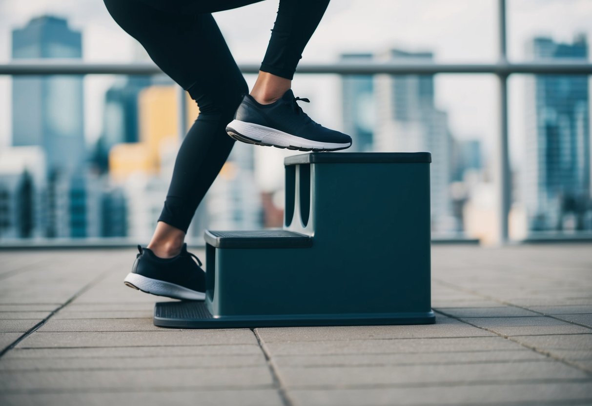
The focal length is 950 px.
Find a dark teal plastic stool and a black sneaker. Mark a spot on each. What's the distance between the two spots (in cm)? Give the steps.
Dark teal plastic stool: at (324, 252), depth ≈ 207.2 cm
Black sneaker: at (283, 127), depth ≈ 208.2 cm
Offset across the image ≈ 28.8 cm
Depth offset = 208.2 - 207.2 = 1.0 cm
Distance = √(offset across the image² + depth offset²) = √(28.8² + 1.0²) = 28.8 cm
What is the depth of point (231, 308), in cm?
204.8
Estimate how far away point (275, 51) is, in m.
2.056
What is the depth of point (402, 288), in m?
2.097
